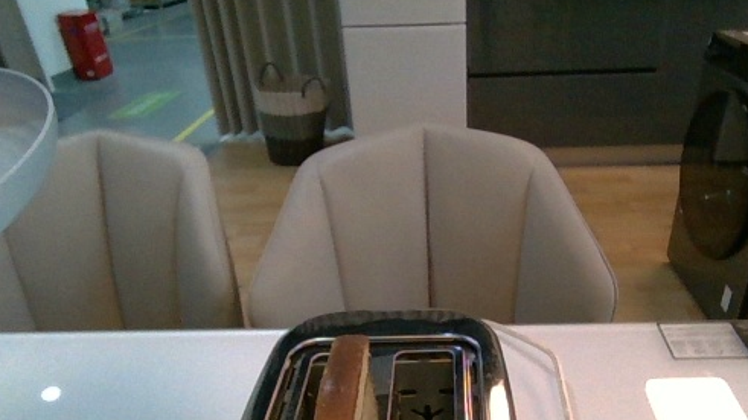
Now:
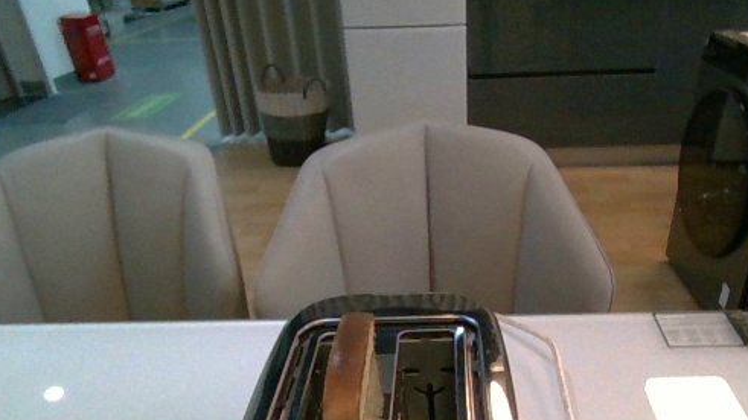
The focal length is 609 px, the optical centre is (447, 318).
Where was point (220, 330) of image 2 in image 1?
[213, 340]
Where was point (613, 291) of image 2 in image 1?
[615, 296]
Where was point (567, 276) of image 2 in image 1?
[569, 283]
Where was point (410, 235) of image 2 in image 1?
[408, 240]
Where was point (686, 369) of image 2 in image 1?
[691, 381]
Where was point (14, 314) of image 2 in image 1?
[4, 320]
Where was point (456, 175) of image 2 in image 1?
[455, 180]
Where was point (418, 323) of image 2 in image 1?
[415, 343]
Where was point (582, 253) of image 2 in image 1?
[585, 260]
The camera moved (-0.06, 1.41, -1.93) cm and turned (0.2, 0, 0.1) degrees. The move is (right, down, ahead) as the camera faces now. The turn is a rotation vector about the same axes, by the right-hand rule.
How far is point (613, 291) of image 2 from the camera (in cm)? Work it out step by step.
Match in image 1: (615, 296)
Lens distortion: small
With the camera's turn undone = (615, 296) rotated by (-0.2, 0, -0.1) degrees = (615, 298)
Parallax in y = 298 - 291 = 7 px, too small to triangulate
Depth ~ 84.8 cm
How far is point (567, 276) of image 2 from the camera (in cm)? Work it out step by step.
Match in image 1: (569, 283)
Lens distortion: small
With the camera's turn undone = (569, 283) rotated by (-0.2, 0, -0.1) degrees = (569, 285)
Parallax in y = 285 - 276 = 9 px, too small to triangulate
Depth ~ 86.3 cm
